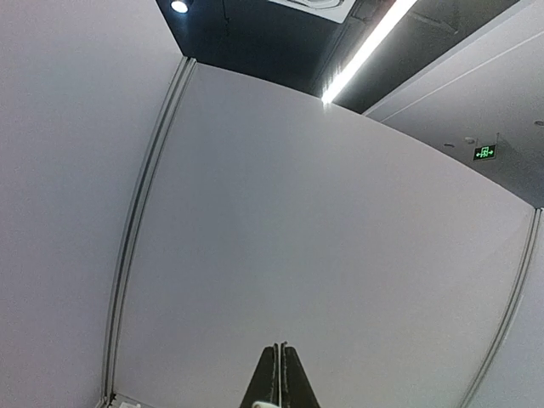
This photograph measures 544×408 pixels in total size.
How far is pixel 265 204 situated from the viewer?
0.652 meters

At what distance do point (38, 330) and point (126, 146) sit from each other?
14.68 inches

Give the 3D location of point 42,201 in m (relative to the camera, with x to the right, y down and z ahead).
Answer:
(-0.313, -0.012, 0.293)

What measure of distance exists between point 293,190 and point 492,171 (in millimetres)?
2693

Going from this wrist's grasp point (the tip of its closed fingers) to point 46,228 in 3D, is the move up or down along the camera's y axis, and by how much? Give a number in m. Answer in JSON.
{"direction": "up", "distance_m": 0.027}

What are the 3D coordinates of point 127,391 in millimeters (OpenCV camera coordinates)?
(-431, 524, 638)

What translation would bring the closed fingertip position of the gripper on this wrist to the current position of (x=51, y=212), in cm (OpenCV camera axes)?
(-32.1, -5.0, 22.7)

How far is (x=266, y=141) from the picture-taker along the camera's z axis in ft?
2.119

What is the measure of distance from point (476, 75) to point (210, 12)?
2434 mm

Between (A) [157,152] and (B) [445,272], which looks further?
(B) [445,272]

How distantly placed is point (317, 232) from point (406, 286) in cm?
29.7

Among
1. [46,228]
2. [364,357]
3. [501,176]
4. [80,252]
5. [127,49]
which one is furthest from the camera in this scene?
[501,176]

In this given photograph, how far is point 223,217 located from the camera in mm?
645

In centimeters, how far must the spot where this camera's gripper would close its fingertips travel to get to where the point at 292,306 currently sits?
60.6

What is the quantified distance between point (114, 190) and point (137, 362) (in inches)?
18.57

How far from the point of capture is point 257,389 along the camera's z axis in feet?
0.214

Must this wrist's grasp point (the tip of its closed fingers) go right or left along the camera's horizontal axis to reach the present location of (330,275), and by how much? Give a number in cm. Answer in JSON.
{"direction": "right", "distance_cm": 12.7}

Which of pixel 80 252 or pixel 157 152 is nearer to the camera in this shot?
pixel 80 252

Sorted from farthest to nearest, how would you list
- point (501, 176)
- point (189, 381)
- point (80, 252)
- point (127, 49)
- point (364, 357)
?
point (501, 176), point (364, 357), point (189, 381), point (80, 252), point (127, 49)

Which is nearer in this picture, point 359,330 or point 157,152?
point 157,152

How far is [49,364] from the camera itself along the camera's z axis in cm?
34.8

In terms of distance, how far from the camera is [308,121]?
65.2 centimetres

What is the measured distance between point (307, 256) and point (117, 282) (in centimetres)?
46.8

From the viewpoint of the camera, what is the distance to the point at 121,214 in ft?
1.890

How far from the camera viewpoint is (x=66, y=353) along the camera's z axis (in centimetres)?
41.1

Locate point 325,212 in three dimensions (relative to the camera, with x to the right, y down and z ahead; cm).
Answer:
(11.4, 0.5, 66.7)

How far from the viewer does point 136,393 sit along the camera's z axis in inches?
25.20
